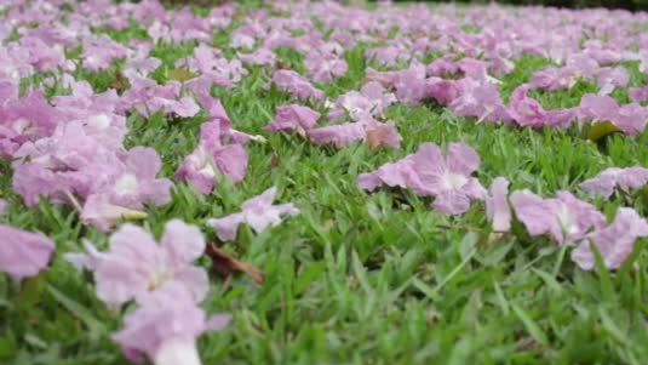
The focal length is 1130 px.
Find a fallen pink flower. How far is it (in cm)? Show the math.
Location: (145, 262)
Edge pixels: (67, 260), (201, 255)
Size in pixels = sqrt((201 - 67)^2 + (260 - 255)^2) = 134 px
True size ≈ 6.3 cm
Depth = focal length * true size / size in pixels = 1130 * 6.3 / 134 = 53.1 cm
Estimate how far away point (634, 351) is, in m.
0.546
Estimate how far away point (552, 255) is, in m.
0.648
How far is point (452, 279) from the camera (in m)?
0.615
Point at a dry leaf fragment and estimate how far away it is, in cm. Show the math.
Location: (231, 264)
Edge pixels: (205, 251), (263, 279)
Size in pixels = sqrt((263 - 205)^2 + (279 - 251)^2) = 64 px
True size ≈ 3.4 cm
Depth = focal length * true size / size in pixels = 1130 * 3.4 / 64 = 60.0 cm
